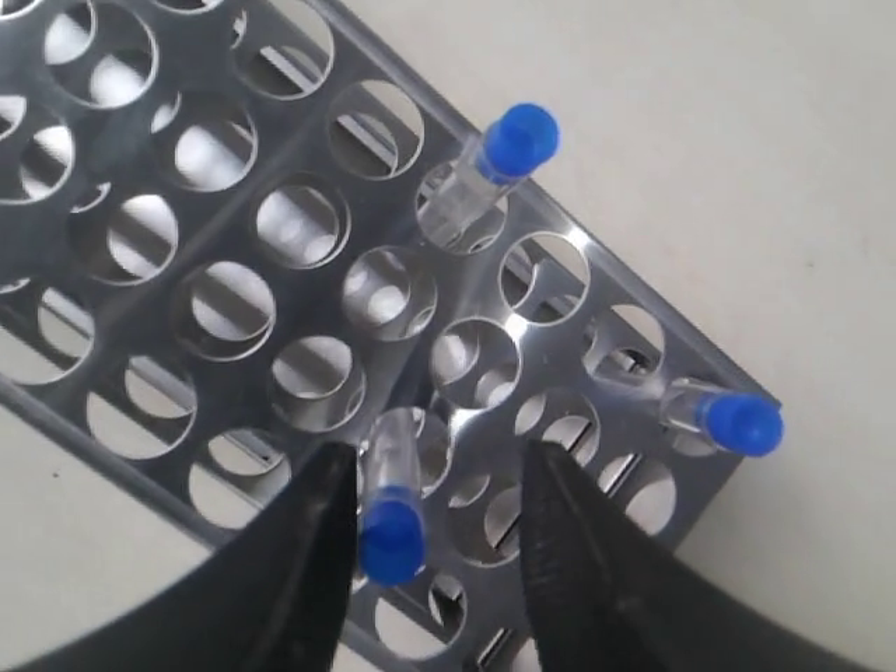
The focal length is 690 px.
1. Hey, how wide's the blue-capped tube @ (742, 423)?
12mm.
